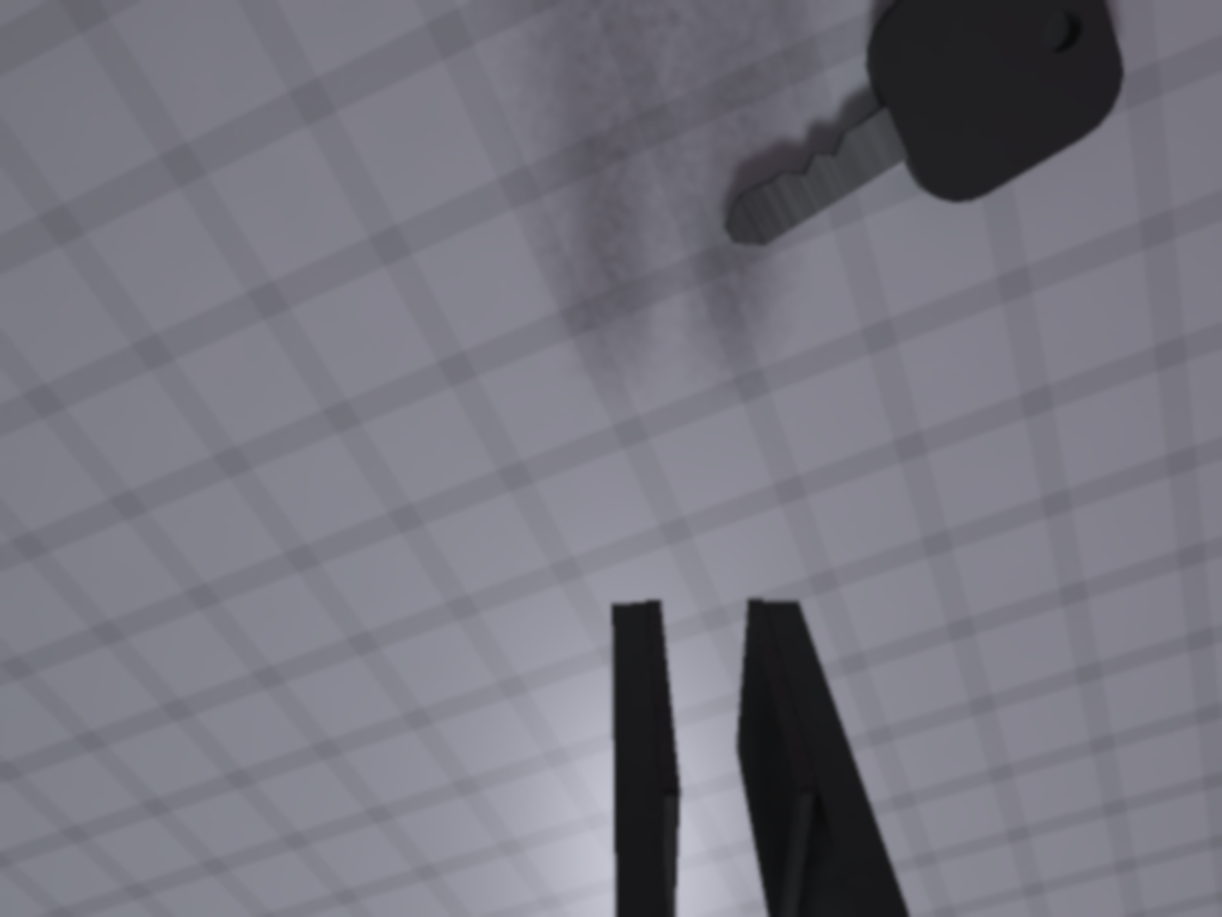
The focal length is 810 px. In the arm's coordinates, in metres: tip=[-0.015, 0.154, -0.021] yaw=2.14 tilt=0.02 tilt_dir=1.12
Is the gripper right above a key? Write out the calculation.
Key: at (955, 106)
Where the gripper would land: (678, 540)
Error right in the image: about 0.029 m
Error up in the image: about 0.058 m
Image right, in the arm's axes = (cos(yaw), sin(yaw)) = (cos(2.14), sin(2.14)) = (-0.539, 0.842)
Image up, in the arm's axes = (-sin(yaw), cos(yaw)) = (-0.842, -0.539)
Move = error right * image right + error up * image up = 0.029 * (-0.539, 0.842) + 0.058 * (-0.842, -0.539) = (-0.064, -0.007) m
New position = tip + move = (-0.015, 0.154) + (-0.064, -0.007) = (-0.079, 0.147) m
Distance to move = sqrt((-0.064)^2 + (-0.007)^2) = 0.064 m
Lined up (within 0.02 m)? 0.064 >= 0.02, so no
